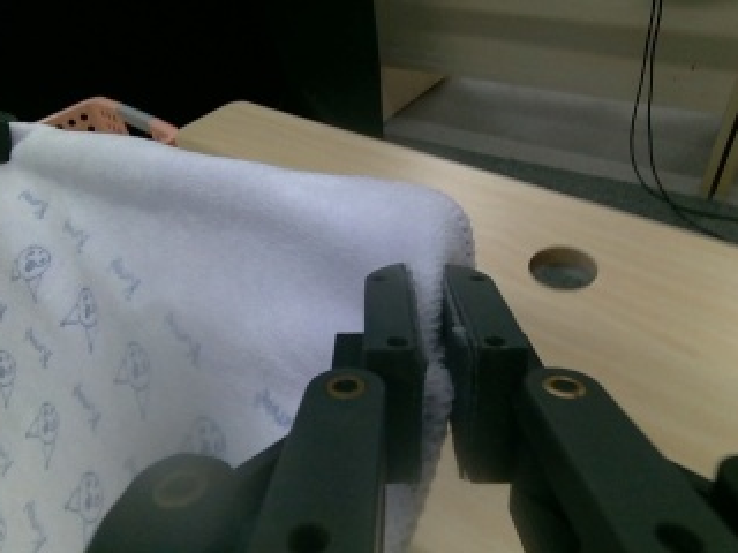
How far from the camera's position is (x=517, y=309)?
34.9 cm

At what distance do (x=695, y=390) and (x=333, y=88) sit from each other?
128.3 centimetres

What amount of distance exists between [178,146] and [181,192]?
50.8 cm

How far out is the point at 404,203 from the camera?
0.418 feet

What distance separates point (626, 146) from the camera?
1579 millimetres

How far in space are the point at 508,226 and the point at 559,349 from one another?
5.16 inches

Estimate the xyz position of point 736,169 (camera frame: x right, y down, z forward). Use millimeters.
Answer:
(954, -278, 1269)

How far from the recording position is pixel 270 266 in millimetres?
151

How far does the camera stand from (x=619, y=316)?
1.080 ft

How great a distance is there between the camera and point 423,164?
51.1cm

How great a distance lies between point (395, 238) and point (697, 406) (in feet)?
0.822

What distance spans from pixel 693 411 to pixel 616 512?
0.279m

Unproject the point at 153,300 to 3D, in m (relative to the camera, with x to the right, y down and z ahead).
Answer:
(-0.077, 0.009, 0.181)

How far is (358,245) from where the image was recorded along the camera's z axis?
0.124 meters

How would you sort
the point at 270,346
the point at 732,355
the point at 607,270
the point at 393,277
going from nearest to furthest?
the point at 393,277 < the point at 270,346 < the point at 732,355 < the point at 607,270

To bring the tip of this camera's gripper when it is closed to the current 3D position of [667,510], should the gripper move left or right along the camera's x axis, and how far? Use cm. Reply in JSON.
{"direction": "right", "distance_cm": 1.8}

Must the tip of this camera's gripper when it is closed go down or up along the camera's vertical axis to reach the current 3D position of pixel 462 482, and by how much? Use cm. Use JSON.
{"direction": "down", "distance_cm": 10.3}

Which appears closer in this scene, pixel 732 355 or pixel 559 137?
pixel 732 355

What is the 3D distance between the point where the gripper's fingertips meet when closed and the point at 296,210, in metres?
0.051

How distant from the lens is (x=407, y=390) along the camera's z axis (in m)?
0.077

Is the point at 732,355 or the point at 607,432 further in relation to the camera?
the point at 732,355

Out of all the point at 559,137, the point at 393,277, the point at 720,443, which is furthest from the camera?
the point at 559,137

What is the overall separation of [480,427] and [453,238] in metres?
0.055

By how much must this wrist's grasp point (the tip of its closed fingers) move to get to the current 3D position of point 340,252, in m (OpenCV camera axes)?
(-0.018, -0.015, 0.016)

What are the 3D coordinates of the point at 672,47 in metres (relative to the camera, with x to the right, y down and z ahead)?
(0.727, -0.550, 1.177)

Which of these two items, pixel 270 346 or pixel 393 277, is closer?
pixel 393 277

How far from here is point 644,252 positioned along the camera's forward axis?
36.9 centimetres
